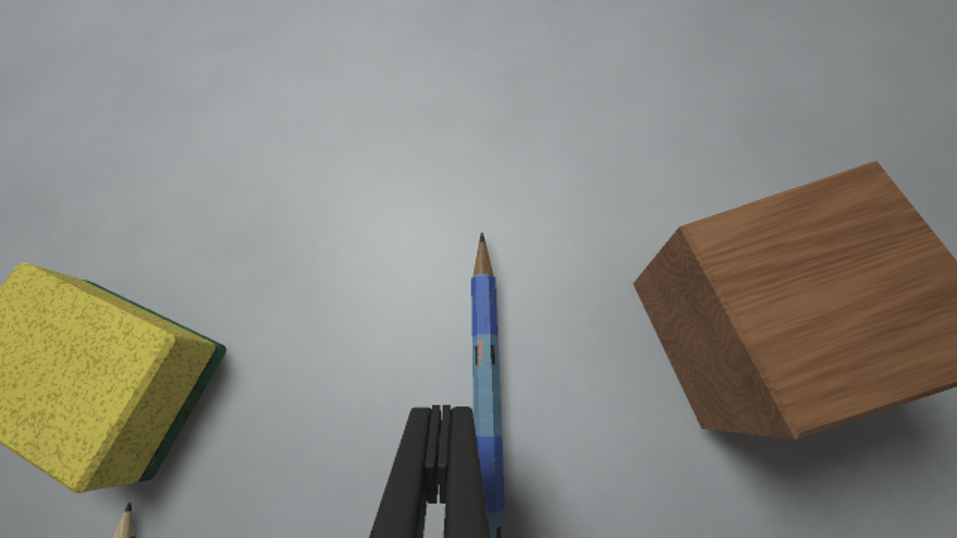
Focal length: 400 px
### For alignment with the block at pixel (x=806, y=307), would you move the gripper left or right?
right

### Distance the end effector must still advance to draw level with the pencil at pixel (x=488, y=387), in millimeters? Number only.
30

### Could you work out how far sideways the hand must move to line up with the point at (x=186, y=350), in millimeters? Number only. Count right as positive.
-107

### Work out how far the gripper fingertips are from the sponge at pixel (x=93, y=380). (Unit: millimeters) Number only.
140

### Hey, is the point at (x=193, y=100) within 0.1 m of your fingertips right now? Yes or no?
No

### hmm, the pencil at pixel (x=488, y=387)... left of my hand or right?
right

